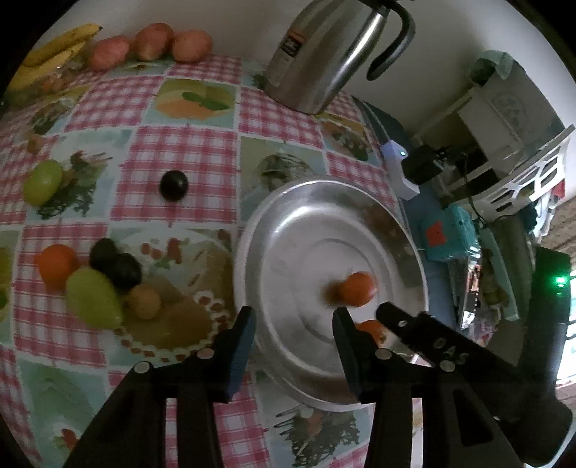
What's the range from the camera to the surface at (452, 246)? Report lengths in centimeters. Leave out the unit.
28
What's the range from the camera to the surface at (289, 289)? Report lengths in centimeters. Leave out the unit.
20
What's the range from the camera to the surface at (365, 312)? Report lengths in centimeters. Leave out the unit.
23
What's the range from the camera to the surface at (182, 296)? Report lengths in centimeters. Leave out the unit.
16
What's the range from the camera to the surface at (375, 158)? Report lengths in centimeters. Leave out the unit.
34
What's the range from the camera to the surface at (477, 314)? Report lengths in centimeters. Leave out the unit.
39
